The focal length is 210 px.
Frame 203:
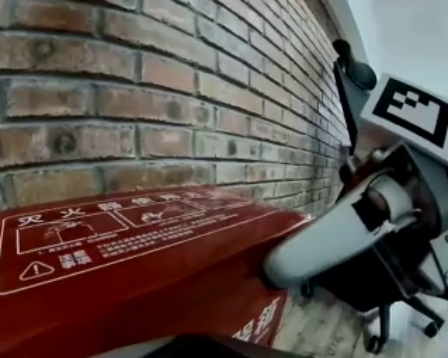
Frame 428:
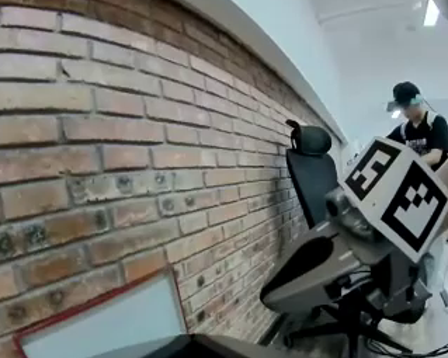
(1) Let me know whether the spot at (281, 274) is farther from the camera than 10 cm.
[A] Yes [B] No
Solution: A
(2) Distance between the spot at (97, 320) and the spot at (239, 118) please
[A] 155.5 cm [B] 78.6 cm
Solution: B
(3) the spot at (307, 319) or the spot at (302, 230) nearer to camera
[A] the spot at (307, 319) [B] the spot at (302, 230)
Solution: A
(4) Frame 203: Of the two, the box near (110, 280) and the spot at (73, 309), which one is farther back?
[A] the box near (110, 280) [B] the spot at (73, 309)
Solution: A
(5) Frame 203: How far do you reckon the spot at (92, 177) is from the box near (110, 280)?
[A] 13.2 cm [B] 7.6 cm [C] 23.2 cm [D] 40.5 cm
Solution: C
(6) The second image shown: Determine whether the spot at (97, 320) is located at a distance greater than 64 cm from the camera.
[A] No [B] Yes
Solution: A
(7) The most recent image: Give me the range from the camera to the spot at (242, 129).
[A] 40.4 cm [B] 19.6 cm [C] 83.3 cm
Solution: C
